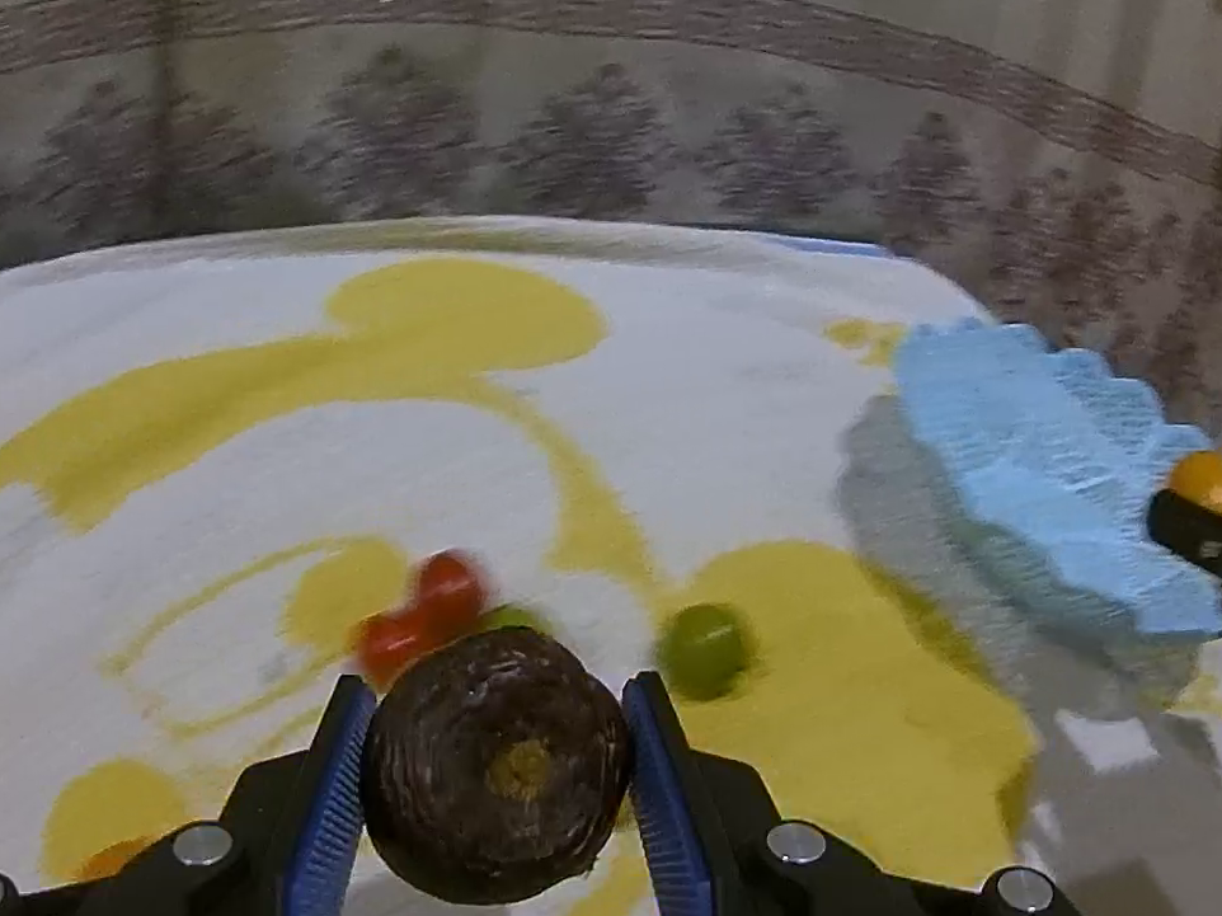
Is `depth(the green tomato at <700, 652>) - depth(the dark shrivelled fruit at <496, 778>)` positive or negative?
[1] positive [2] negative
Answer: 1
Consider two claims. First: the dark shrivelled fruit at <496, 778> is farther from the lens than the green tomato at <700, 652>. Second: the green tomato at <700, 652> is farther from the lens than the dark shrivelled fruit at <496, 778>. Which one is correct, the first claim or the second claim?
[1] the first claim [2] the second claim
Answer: 2
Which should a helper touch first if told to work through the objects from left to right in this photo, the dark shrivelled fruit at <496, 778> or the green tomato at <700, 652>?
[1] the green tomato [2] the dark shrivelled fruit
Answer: 2
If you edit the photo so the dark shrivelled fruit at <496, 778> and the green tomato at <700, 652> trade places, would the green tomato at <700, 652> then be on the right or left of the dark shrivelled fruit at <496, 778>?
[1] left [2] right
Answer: 1
